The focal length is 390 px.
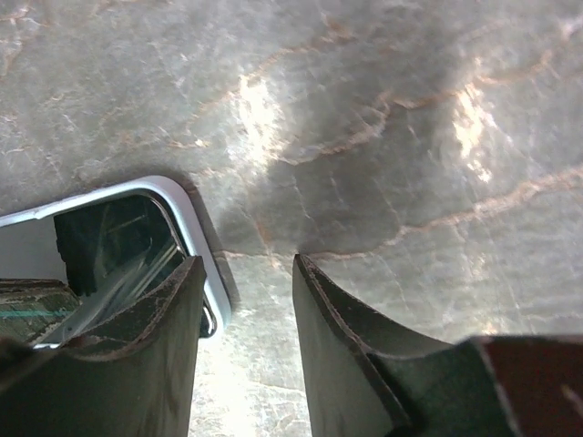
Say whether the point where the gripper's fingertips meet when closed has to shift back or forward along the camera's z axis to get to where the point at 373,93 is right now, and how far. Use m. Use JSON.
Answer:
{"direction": "back", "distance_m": 0.026}

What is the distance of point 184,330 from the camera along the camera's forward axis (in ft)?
0.329

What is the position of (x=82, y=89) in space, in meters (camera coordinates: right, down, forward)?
(-0.081, -0.050, 0.145)

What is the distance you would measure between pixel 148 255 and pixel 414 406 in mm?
136

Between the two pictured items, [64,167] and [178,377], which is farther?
[64,167]

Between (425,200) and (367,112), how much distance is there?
1.36 inches

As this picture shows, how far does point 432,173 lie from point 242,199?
6.6 cm

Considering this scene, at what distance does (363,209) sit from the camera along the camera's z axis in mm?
138

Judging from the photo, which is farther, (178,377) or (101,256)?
(101,256)

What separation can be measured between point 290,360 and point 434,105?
0.120 metres

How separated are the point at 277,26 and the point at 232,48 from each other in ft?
0.053

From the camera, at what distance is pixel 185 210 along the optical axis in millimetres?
152

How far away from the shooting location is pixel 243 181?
0.145 m

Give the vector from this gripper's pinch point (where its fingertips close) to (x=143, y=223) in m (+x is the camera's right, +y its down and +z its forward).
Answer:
(-0.044, -0.016, 0.007)

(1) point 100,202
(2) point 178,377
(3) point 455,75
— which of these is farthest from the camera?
(1) point 100,202

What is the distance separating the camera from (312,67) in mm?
123

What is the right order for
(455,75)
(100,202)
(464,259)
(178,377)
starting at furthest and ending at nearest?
(100,202), (464,259), (455,75), (178,377)

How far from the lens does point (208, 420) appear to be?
0.209 m

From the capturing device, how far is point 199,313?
134 millimetres

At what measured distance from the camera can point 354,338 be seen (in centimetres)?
7.6

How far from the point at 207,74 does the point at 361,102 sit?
0.052m

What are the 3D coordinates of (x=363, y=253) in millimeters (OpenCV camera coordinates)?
(25, 13, 145)

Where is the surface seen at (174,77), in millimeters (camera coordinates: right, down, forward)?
(-41, -49, 134)

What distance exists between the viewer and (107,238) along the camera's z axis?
0.537 feet

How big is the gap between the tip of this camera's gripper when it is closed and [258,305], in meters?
0.027

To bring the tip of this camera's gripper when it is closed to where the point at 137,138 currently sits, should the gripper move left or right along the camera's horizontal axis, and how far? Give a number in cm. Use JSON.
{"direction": "left", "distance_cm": 4.4}

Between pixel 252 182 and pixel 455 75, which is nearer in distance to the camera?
pixel 455 75
